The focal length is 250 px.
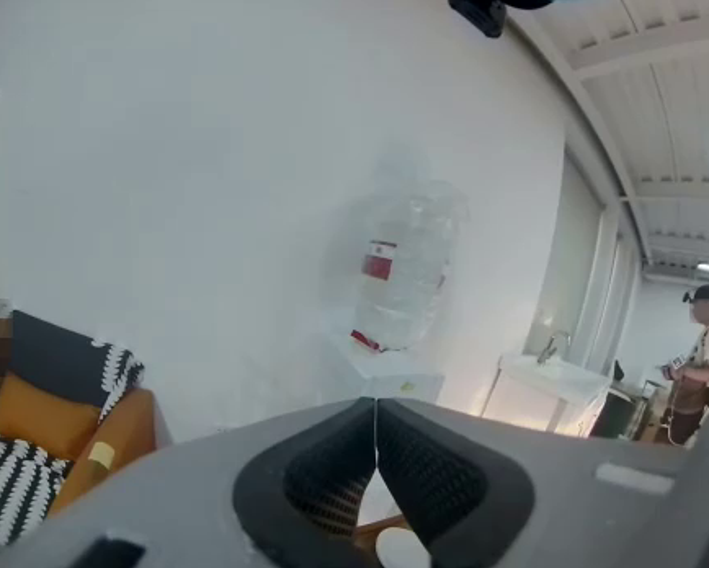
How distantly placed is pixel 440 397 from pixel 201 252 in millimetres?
1175

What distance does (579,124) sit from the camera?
1.38 metres

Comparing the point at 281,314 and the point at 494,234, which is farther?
the point at 494,234

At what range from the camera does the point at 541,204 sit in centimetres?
123.3

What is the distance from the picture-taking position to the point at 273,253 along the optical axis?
73.8 cm

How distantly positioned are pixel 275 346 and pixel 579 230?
112.19 inches

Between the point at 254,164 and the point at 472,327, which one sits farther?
the point at 472,327

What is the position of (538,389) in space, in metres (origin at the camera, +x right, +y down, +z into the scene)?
(0.955, 0.564, 1.037)

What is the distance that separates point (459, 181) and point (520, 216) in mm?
501

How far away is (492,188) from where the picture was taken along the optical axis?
1.03m

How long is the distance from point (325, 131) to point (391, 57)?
1.471 feet

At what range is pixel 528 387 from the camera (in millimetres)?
1085

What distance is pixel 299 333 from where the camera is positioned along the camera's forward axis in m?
0.81

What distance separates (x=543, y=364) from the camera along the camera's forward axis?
1.42 m

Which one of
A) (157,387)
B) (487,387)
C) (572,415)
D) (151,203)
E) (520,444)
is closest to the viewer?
(520,444)

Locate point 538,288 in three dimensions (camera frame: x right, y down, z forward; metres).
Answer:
(1.178, 0.030, 1.341)

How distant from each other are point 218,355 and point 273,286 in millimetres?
285

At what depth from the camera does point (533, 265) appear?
1.27 meters

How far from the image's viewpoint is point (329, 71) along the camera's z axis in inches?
26.98

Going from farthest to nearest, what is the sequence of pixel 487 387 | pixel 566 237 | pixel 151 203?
pixel 566 237
pixel 487 387
pixel 151 203

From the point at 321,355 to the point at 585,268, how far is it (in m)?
3.01

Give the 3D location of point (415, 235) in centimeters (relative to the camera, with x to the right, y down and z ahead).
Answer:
(16.4, -13.1, 64.1)

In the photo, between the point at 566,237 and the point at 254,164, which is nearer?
the point at 254,164
